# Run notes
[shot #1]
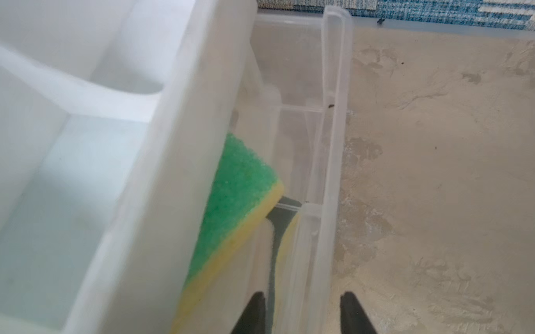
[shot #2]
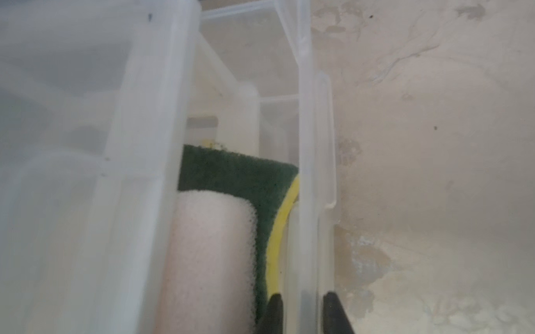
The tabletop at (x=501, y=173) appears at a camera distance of 16.7 cm.
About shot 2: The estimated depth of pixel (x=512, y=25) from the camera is 19.0 cm.
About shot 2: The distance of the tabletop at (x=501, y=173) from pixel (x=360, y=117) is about 11.0 cm.
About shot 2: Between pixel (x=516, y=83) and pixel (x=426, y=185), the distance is 10.5 cm.
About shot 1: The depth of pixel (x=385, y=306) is 23.3 cm.
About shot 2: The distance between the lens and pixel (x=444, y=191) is 17.8 cm.
